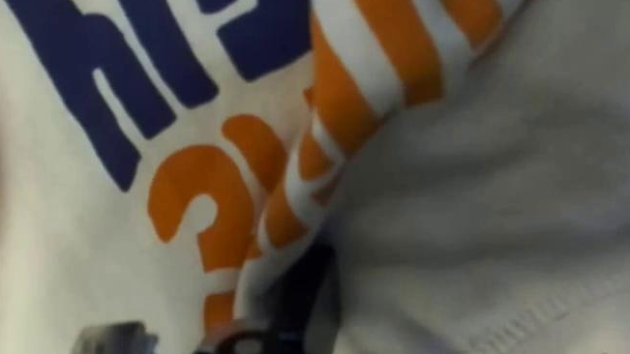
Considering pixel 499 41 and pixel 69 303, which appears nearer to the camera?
pixel 499 41

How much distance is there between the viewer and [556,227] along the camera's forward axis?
0.153 m

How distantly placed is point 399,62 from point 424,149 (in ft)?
0.070

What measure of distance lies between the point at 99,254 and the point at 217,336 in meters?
0.054

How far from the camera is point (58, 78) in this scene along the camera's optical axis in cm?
15.4

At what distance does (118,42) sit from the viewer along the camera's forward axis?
150mm

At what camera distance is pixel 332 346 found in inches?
6.19

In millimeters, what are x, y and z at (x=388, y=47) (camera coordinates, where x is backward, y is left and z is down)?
(-137, -14, -25)

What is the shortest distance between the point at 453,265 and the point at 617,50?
0.195 feet

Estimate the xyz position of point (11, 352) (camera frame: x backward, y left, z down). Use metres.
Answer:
(-0.178, 0.071, 0.042)

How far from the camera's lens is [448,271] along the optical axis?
162 millimetres

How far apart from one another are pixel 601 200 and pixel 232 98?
82 mm

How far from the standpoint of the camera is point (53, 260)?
0.553 feet

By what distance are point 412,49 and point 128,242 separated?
0.254 ft

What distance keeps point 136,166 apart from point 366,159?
4.9 centimetres

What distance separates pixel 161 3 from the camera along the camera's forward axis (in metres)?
0.145

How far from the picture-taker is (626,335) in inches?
6.18

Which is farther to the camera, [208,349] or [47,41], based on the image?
[47,41]

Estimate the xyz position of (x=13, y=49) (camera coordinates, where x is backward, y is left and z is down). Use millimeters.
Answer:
(-153, 60, -26)

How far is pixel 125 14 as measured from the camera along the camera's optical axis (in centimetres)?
14.7
